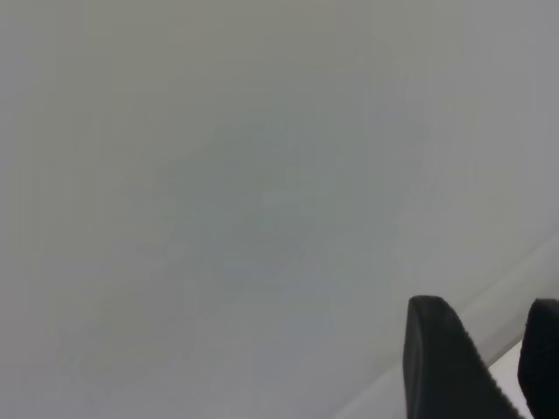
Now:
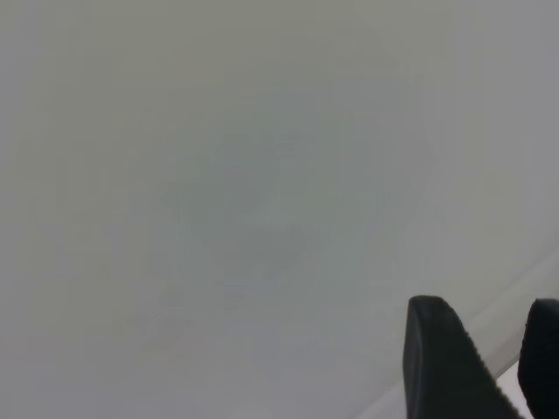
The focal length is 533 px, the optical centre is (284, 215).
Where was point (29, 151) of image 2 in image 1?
[14, 120]
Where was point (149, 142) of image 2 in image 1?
[142, 113]
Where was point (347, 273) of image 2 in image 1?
[346, 253]
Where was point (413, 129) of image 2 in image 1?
[417, 104]
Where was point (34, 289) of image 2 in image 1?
[22, 266]
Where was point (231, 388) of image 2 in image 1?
[226, 368]
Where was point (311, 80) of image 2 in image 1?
[312, 50]
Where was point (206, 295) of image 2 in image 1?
[201, 274]
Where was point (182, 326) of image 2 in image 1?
[177, 305]
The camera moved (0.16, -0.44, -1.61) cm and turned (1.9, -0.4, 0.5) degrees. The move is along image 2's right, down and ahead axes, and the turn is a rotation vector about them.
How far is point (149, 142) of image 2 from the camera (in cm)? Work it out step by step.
Same point in image 1: (142, 113)
Lens distortion: small
Corrected for the turn = (142, 113) rotated by (-1.9, 0.4, -0.5) degrees = (146, 133)
Shift in y = 133 - 142 = -9 px, too small to triangulate
Depth by eye ≈ 39.0 cm
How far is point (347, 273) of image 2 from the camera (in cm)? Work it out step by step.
Same point in image 1: (346, 253)
Lens distortion: small
Corrected for the turn = (346, 253) rotated by (-1.9, 0.4, -0.5) degrees = (350, 270)
Shift in x = 350 - 347 = 3 px, too small to triangulate
Depth by eye ≈ 53.5 cm
